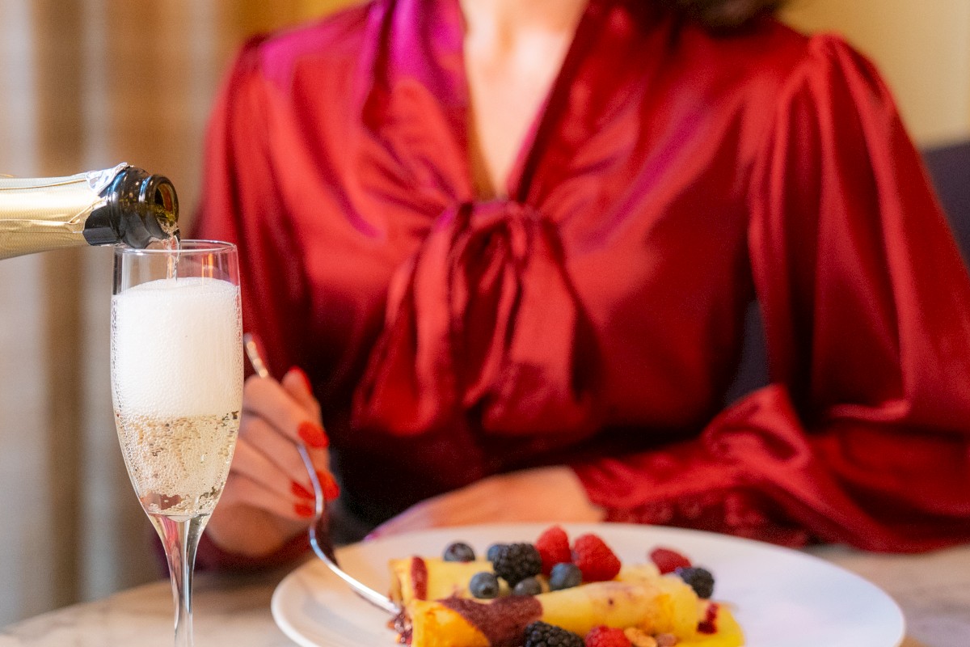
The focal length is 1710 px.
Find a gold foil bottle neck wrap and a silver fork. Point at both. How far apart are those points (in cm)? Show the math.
Gold foil bottle neck wrap: at (35, 211), depth ≈ 70.7 cm
Silver fork: at (320, 506), depth ≈ 88.9 cm
Offset in the image plane ≈ 17.8 cm
Depth offset = 88.9 - 70.7 = 18.2 cm
Total distance = √(offset in the image plane² + depth offset²) = √(17.8² + 18.2²) = 25.5 cm
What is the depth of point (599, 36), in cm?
111.5
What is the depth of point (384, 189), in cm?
110.1
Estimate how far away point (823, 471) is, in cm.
96.4
